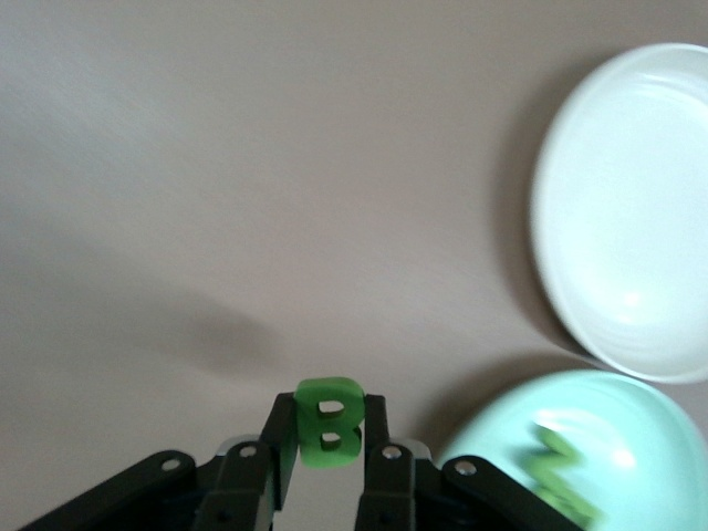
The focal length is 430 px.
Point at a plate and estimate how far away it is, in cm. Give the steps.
Position in the image: (621, 190)
Edge pixels: (618, 56), (618, 368)
Apparent span = 368 - 56 = 312 px
True span ≈ 18.5 cm
Distance from the camera = focal length × true span / apparent span = 430 × 18.5 / 312 = 25.5 cm
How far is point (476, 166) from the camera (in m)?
0.243
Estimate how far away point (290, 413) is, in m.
0.146
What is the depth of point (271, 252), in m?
0.221
